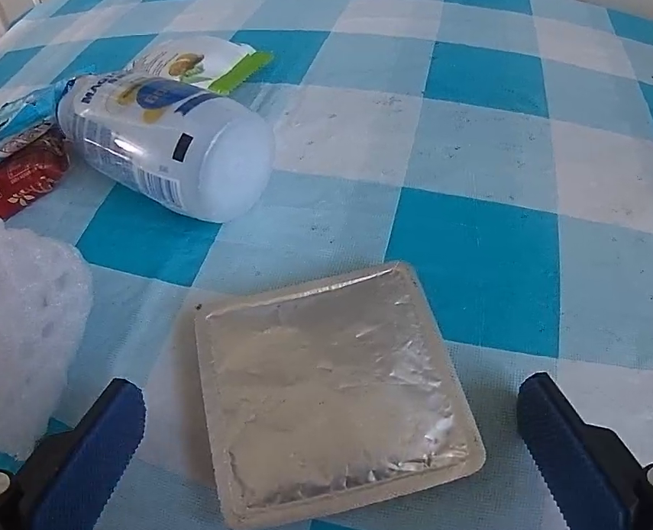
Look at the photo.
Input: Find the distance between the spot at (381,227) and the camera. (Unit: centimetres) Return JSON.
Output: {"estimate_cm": 15.4}
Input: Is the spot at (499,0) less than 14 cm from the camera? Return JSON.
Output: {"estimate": false}
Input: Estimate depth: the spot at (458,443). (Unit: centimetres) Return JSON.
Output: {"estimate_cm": 10.3}
